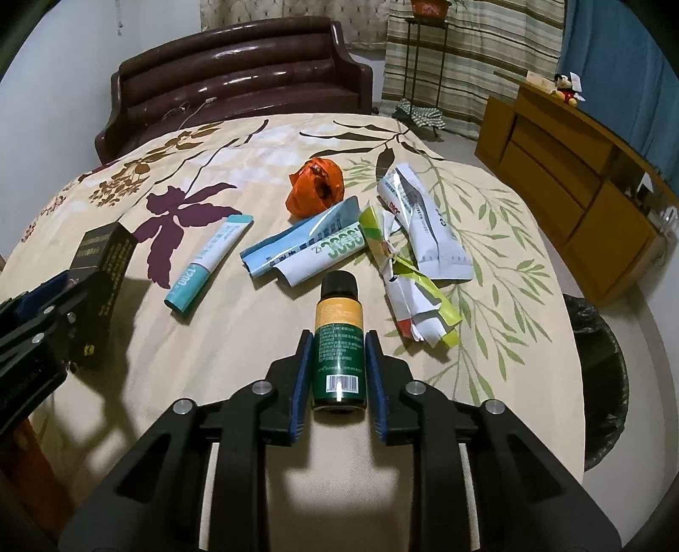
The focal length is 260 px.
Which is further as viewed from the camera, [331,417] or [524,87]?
[524,87]

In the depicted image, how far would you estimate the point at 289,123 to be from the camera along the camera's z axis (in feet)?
1.243

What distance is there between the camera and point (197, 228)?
186 mm

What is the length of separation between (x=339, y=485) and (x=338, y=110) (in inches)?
73.73

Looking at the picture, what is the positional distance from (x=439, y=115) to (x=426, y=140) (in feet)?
0.763

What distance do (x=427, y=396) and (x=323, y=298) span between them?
0.072 m

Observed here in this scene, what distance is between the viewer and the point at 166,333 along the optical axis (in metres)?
0.131

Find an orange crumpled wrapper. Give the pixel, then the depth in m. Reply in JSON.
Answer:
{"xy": [316, 186], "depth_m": 0.169}

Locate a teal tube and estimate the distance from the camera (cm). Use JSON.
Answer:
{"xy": [208, 265], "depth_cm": 15.2}

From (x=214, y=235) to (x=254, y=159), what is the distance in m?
0.127

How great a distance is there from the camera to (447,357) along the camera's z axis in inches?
4.93

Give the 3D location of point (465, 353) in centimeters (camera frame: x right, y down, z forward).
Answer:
(6.7, 4.3, 12.5)

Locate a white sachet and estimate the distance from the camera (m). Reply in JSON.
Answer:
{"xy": [425, 229], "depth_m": 0.161}

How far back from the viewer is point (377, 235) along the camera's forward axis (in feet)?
0.500

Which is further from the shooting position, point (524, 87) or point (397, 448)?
point (524, 87)

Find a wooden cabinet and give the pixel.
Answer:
(573, 178)

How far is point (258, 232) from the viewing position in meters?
0.184

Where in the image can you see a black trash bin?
(603,374)

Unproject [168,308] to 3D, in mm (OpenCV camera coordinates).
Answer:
(-110, 22, 142)

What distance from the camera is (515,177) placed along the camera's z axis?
1.249 meters

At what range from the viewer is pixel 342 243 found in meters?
0.163

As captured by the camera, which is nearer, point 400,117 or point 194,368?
point 194,368

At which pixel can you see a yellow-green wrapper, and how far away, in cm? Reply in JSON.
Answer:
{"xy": [408, 280], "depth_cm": 13.6}
